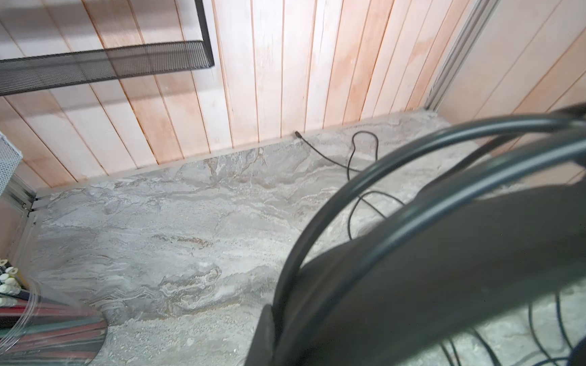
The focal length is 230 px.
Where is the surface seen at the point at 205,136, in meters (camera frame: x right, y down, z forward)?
(-0.232, -0.115, 0.589)

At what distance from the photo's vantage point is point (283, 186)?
54.5cm

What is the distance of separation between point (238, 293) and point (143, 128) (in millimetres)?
412

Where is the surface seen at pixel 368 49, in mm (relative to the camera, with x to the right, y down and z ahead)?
(196, -330, 619)

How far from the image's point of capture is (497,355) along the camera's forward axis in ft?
1.22

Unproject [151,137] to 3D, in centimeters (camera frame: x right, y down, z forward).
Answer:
(-34.3, -10.4, 53.4)

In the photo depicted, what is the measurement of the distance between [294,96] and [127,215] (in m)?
0.48

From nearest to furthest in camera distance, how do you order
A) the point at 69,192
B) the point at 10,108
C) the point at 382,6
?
the point at 10,108, the point at 69,192, the point at 382,6

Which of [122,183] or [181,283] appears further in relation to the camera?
[122,183]

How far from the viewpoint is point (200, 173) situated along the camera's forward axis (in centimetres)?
54.8

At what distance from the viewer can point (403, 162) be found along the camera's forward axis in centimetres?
7.5

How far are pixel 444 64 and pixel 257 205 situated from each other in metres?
0.73

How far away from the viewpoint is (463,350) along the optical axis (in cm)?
36.9

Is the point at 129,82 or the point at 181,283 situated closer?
the point at 181,283

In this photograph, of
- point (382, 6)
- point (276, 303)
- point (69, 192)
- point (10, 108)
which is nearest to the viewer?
point (276, 303)

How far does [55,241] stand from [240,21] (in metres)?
0.55

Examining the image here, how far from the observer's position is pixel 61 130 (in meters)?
0.45

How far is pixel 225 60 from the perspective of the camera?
0.50m

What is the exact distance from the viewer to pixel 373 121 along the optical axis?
746 millimetres

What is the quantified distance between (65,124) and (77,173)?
124 mm

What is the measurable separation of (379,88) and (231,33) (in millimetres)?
468

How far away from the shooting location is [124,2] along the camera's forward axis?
373 millimetres

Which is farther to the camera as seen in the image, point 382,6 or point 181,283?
point 382,6
